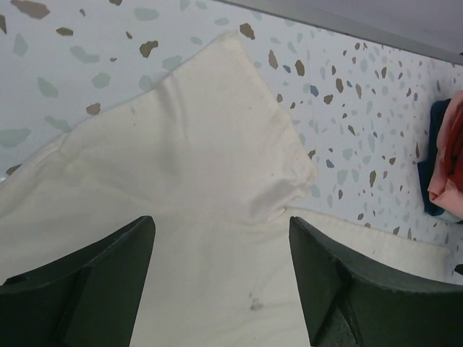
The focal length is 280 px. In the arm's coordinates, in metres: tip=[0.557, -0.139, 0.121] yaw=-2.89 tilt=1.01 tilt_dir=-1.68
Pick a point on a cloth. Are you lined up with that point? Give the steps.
Cloth: at (445, 195)
Where the gripper would land if it went straight down: (162, 212)
Error right in the image ≈ 0.435 m
Error up in the image ≈ 0.017 m
Image right, in the arm's axes = (cos(yaw), sin(yaw)) = (cos(-2.89), sin(-2.89)) = (-0.969, -0.249)
Image up, in the arm's axes = (-sin(yaw), cos(yaw)) = (0.249, -0.969)
Move = error right · image right + error up · image up = 0.435 · (-0.969, -0.249) + 0.017 · (0.249, -0.969) = (-0.417, -0.125) m
Goal = tip + move = (0.557, -0.139) + (-0.417, -0.125) = (0.140, -0.264) m
Distance to move = √((-0.417)² + (-0.125)²) = 0.435 m
Lined up (within 0.02 m)? 0.435 ≥ 0.02, so no
